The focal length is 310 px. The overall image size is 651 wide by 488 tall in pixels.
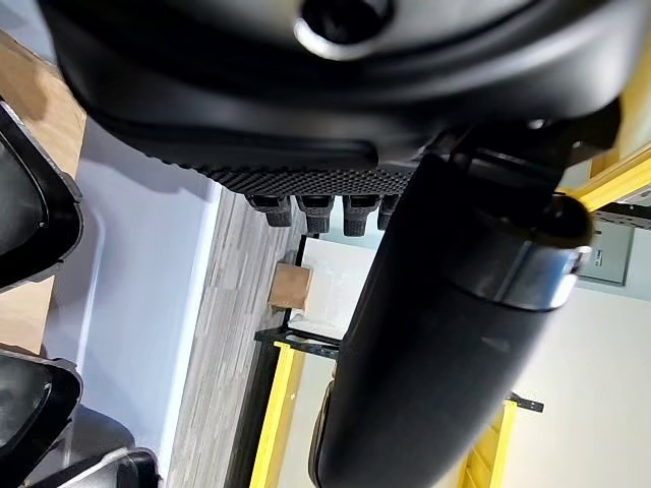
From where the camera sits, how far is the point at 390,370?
2.47 inches

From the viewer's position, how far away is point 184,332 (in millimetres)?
270

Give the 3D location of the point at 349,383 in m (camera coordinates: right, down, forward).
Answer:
(0.002, 0.029, 0.071)

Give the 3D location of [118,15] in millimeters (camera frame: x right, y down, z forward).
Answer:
(-28, -31, 38)

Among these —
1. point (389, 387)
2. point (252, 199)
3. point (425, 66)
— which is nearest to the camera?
point (425, 66)

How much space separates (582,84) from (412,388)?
0.191 feet

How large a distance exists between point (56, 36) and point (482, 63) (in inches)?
2.33

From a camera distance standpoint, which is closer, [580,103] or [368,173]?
[580,103]

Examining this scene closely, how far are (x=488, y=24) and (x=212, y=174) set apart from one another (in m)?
0.070

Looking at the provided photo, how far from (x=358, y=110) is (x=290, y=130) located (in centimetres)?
1.2

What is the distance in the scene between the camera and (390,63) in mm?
42

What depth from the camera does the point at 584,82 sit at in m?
0.043

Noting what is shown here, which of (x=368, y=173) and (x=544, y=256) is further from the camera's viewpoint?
(x=368, y=173)

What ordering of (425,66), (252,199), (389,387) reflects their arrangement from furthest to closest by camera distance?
(252,199), (389,387), (425,66)

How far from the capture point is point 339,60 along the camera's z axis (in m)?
0.042

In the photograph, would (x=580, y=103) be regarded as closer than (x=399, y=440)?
Yes

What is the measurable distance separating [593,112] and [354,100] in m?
0.038

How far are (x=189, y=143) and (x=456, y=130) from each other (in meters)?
0.047

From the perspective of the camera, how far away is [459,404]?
0.062 metres

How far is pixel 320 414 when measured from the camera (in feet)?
0.296

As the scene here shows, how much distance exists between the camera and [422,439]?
2.68 inches

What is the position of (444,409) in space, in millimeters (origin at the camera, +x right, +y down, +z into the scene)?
(21, 31, 63)

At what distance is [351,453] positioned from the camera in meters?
0.075
